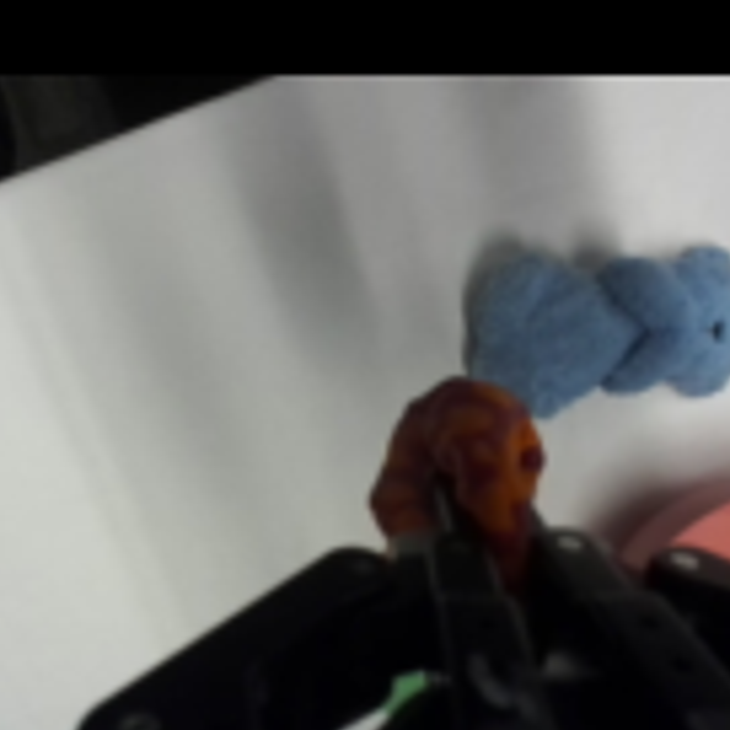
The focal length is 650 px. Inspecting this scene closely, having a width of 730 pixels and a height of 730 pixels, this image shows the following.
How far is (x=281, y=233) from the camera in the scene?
35.5 centimetres

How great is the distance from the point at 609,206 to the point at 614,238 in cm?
1.8

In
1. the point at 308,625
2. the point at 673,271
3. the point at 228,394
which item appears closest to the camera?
the point at 308,625

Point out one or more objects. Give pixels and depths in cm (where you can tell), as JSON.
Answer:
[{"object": "blue toy", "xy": [619, 324], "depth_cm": 31.6}, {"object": "red ball", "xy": [464, 458]}]

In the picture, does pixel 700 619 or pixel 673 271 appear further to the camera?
pixel 673 271

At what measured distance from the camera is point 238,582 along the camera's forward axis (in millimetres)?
380

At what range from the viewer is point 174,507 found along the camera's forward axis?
14.63 inches

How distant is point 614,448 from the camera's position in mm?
382

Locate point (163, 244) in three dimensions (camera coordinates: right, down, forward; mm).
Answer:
(-107, -64, 353)

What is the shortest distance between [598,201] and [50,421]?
1.067 ft

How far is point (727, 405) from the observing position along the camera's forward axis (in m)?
0.382

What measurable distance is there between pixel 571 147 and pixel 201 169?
0.196m

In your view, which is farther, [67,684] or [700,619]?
[67,684]

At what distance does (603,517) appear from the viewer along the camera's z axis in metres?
0.387

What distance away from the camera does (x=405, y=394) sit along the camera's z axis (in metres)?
0.371

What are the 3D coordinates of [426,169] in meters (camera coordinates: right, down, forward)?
(0.033, -0.104, 0.355)

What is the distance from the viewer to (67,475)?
1.199ft

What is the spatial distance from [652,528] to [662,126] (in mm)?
219
